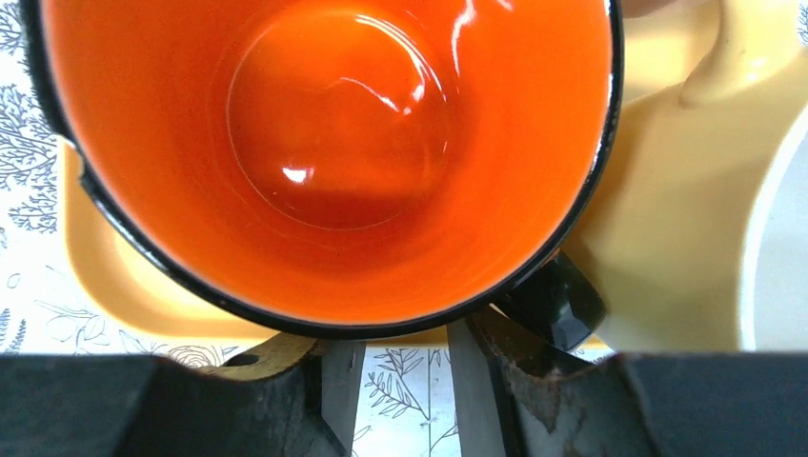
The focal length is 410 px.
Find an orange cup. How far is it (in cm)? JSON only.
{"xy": [343, 149], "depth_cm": 12.7}
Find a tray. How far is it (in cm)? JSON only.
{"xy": [669, 38], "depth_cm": 16.0}
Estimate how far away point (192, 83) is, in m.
0.096
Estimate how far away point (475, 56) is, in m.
0.106
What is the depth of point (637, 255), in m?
0.080
